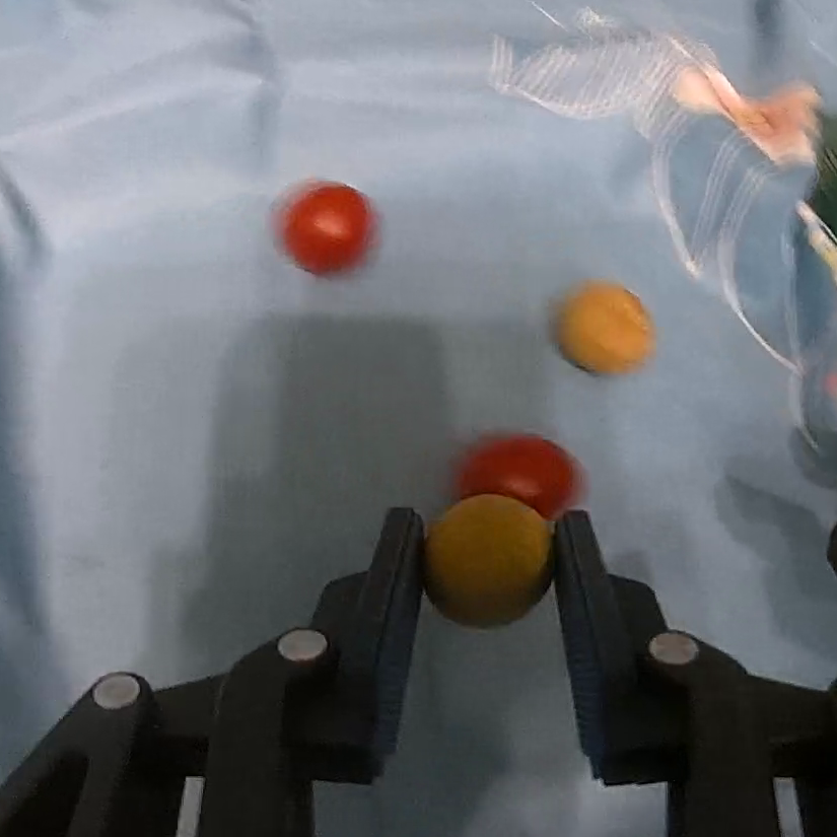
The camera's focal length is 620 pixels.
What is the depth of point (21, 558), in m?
0.112
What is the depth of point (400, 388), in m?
0.167
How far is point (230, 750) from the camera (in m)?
0.055
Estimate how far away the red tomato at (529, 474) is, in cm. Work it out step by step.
True span ≈ 2.9 cm
Opposite edges: (463, 458), (581, 487)
Span in the image = √((581 - 463)² + (487 - 458)²) = 122 px
Distance = focal length · true span / span in the image = 620 · 2.9 / 122 = 14.7 cm
